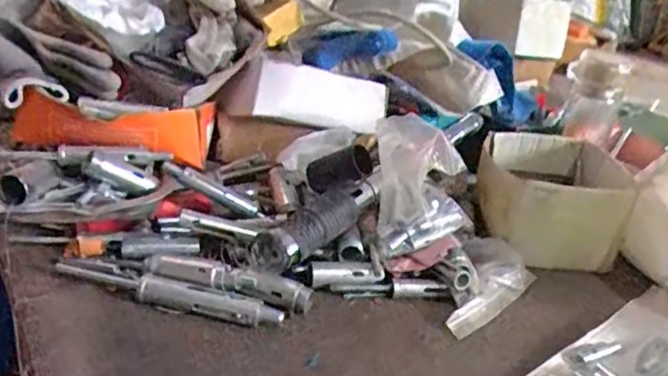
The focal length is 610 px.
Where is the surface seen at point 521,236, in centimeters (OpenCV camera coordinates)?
(19.5, 5.1, 63.4)

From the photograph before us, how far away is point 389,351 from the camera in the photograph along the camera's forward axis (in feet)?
1.636

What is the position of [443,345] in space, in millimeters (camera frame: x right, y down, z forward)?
(93, 134, 516)

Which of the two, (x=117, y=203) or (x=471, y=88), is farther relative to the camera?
(x=471, y=88)

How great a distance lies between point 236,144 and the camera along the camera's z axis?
0.679 meters

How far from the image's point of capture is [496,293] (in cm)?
58.3

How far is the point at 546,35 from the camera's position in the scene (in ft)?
3.603

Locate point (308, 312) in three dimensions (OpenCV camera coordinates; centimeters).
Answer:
(-2.2, 10.8, 52.5)

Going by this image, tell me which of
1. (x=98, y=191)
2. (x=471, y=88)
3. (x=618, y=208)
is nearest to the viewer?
(x=98, y=191)

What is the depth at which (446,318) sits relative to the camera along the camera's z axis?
545 millimetres

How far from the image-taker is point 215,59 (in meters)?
0.617

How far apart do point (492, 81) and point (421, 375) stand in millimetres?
398

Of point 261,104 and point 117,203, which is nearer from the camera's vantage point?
point 117,203

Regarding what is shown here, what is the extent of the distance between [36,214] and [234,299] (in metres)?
0.191

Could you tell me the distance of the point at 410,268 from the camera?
0.580 metres

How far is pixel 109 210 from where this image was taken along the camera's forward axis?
550 mm

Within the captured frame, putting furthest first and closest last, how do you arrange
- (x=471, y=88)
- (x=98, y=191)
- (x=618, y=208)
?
(x=471, y=88) → (x=618, y=208) → (x=98, y=191)

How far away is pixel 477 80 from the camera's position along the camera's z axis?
72.1 cm

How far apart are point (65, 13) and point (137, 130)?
0.127m

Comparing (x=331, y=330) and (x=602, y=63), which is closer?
(x=331, y=330)

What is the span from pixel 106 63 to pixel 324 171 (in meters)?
0.233

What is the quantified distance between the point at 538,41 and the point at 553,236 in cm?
58.1

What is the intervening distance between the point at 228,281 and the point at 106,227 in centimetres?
13.9
